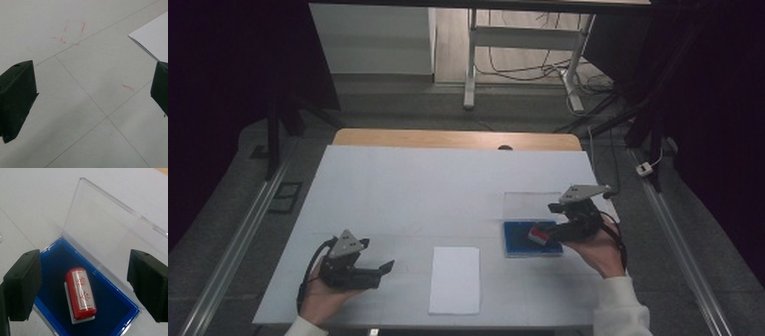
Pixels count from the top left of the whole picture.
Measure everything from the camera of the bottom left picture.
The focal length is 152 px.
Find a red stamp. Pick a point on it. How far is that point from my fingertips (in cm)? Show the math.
Where the fingertips would meet: pixel (83, 263), depth ≈ 11.2 cm
Red stamp: pixel (81, 292), depth ≈ 15.3 cm
Ahead = object depth − fingertip depth = 15.3 − 11.2 = 4.1 cm
Right of the fingertips ≈ 0.2 cm
Down from the fingertips ≈ 3.3 cm
Straight-line distance = √(ahead² + right² + down²) = √(4.1² + 0.2² + 3.3²) = 5.3 cm
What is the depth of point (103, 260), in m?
0.213
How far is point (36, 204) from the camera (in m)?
0.264
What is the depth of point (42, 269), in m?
0.189
